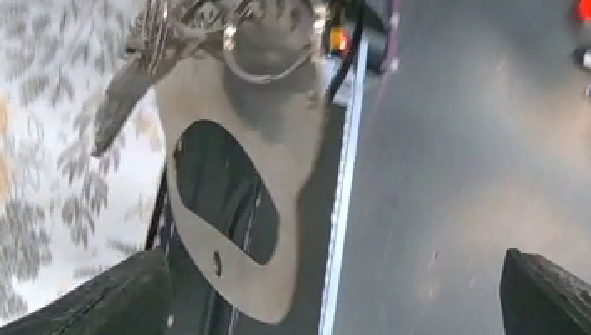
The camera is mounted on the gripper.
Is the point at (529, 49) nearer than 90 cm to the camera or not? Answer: Yes
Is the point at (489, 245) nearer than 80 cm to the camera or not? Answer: Yes
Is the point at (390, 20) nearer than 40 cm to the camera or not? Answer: No
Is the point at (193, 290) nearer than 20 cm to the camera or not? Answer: No
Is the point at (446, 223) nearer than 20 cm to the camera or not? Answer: No
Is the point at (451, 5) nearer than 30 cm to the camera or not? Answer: No
